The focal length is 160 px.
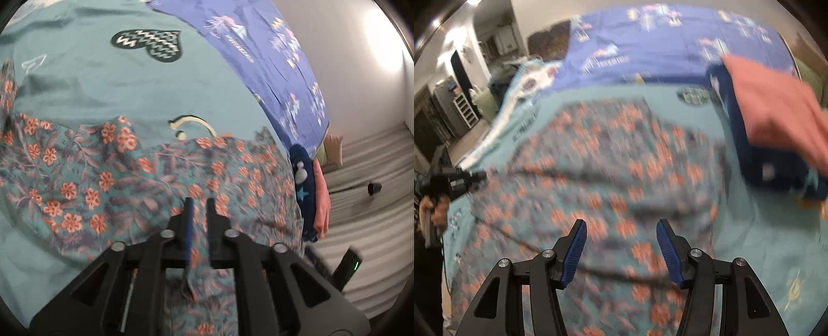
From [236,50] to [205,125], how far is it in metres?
0.522

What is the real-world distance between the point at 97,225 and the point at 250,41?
89.7cm

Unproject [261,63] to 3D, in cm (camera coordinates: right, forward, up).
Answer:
(29.8, 62.7, 49.0)

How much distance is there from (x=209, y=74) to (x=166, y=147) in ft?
0.671

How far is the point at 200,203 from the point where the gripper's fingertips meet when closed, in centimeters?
3.7

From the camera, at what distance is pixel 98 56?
173 mm

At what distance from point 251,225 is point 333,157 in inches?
67.04

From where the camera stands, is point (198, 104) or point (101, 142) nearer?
point (101, 142)

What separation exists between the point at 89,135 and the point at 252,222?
8.35 inches

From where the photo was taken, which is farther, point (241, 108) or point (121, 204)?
point (241, 108)

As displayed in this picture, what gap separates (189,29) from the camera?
0.309 meters

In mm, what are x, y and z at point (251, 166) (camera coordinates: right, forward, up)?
(76, 231, -6)

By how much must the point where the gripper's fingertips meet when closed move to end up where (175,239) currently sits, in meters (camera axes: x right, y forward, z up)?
(-0.012, -0.056, -0.005)

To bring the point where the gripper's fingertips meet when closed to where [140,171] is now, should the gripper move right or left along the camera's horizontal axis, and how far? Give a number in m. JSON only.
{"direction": "left", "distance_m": 0.047}

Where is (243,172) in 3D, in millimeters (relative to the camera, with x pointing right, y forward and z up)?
(59, 214, -13)

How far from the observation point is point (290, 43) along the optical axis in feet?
2.283

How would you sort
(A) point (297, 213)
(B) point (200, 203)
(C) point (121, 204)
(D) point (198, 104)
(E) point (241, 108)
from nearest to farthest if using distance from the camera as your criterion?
(C) point (121, 204) → (B) point (200, 203) → (D) point (198, 104) → (E) point (241, 108) → (A) point (297, 213)

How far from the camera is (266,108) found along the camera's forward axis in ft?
1.933

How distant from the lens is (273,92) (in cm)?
66.9

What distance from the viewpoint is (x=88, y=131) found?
0.131 m

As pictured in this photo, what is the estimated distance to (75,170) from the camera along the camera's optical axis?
0.370 feet

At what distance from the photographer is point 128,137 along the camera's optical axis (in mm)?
123

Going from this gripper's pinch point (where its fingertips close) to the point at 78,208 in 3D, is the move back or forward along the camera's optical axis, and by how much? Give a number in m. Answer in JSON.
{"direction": "back", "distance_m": 0.023}

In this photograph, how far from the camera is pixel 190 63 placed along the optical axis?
271 mm

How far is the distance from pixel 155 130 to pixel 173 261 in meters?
0.155

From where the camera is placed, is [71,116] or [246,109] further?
[246,109]

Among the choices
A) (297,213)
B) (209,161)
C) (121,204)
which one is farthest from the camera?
(297,213)
